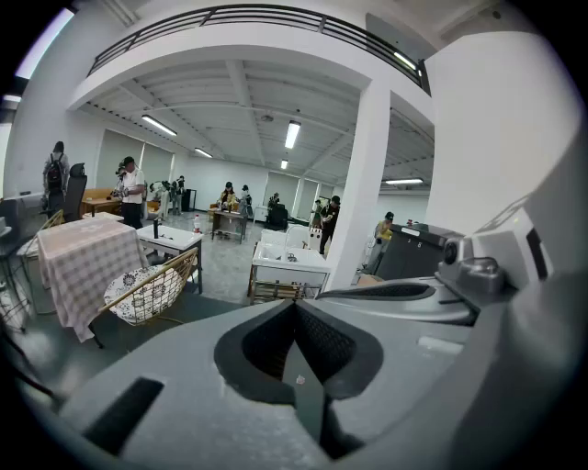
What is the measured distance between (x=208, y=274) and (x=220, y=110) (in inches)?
125.81

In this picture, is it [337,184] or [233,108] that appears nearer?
[233,108]

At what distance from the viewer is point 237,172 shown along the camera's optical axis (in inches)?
188.09

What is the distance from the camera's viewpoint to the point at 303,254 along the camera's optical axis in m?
1.477

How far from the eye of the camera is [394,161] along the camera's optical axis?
282.8 cm

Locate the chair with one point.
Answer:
(152, 289)

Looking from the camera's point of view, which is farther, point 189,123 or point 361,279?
point 189,123

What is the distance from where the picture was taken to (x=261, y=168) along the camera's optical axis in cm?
482.7

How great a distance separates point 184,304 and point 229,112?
11.055 feet

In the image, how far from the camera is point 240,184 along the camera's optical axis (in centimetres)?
488.1

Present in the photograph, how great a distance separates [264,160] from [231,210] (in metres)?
2.400

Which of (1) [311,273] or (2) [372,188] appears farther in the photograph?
(1) [311,273]

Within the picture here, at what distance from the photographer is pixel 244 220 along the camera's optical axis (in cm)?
356.8

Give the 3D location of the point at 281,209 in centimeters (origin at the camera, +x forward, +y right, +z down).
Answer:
(434.6, -40.6, -68.1)

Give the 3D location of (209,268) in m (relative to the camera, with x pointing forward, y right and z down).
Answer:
(2.121, -1.444, 0.641)

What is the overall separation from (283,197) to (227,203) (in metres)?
2.185

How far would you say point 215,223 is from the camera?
130.61 inches

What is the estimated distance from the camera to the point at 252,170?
4.810 metres
